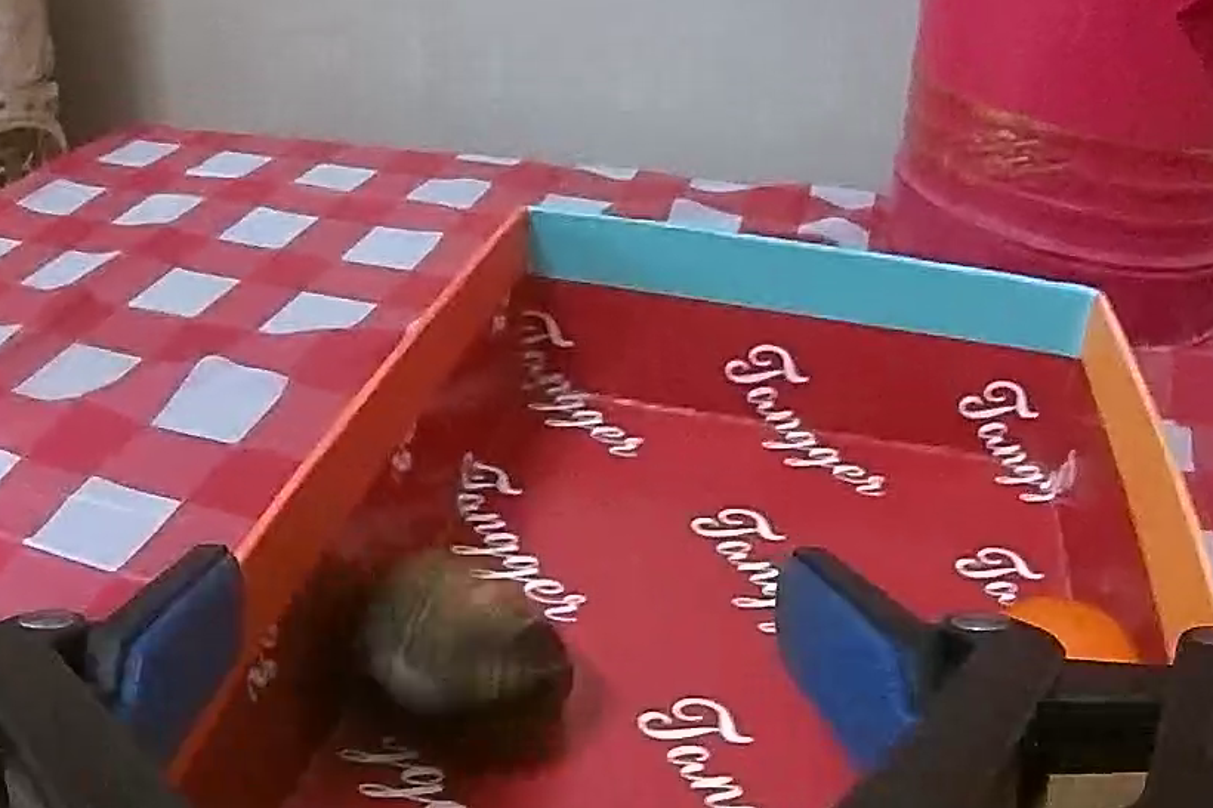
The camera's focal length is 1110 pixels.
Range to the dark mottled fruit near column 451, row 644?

Around 201 millimeters.

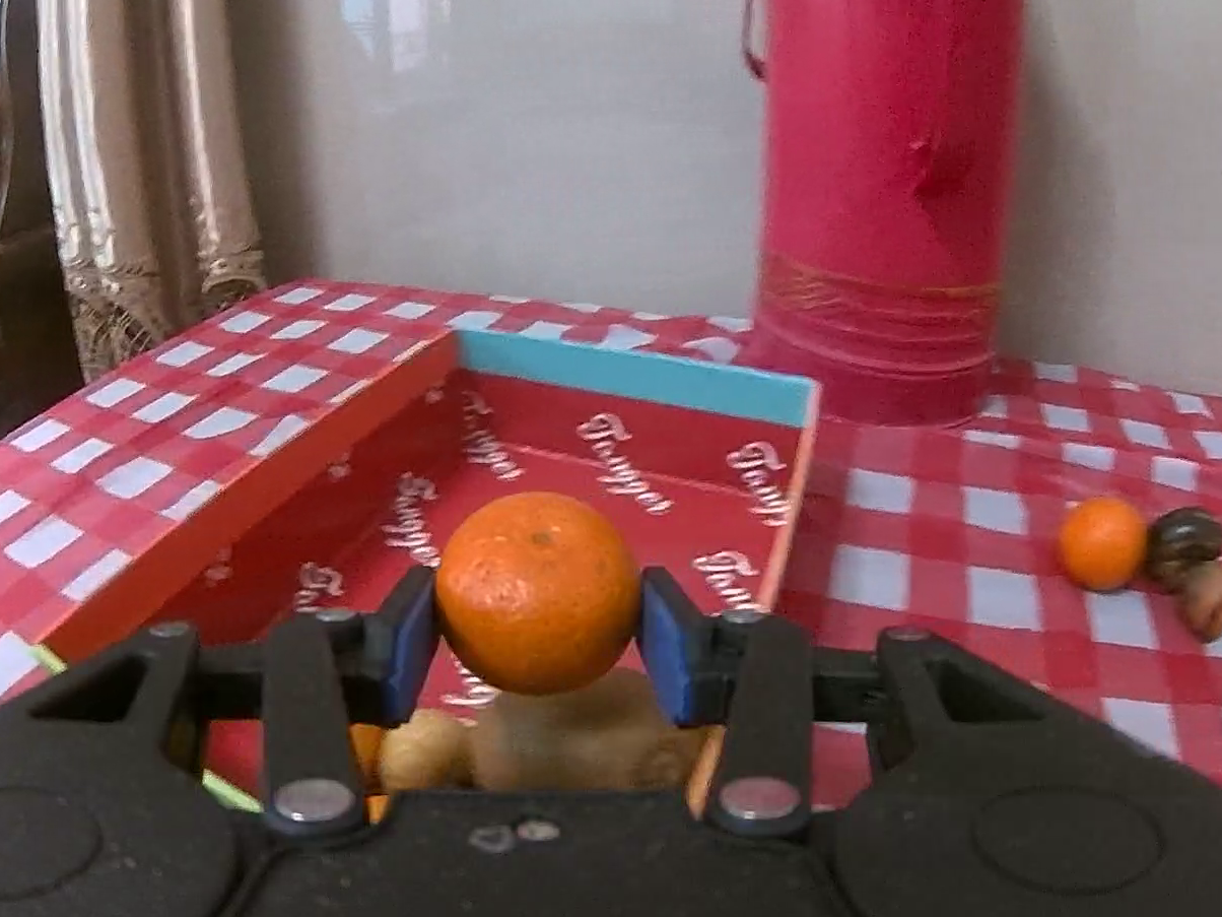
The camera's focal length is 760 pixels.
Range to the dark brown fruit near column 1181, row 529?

Around 222 millimeters.

